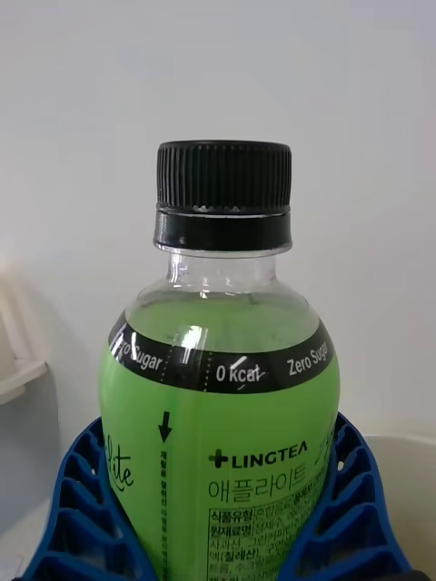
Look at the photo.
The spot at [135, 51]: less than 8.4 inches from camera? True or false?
False.
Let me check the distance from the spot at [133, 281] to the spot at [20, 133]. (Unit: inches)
11.3 inches.
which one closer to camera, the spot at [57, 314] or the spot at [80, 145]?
The spot at [80, 145].
